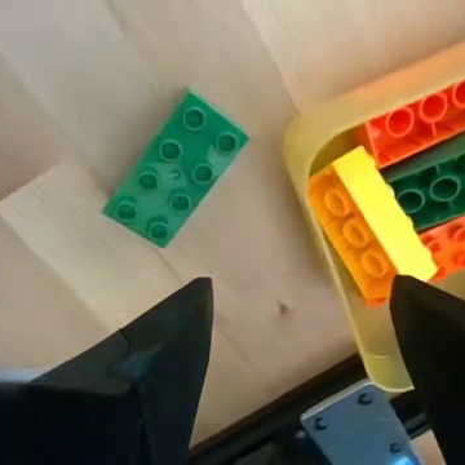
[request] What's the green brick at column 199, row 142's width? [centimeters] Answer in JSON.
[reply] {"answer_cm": 3.1}
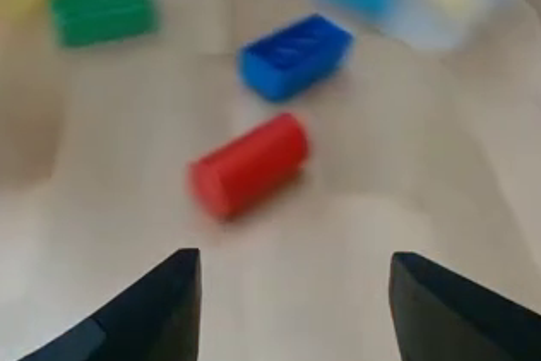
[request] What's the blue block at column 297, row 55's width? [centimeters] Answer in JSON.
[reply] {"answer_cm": 3.7}
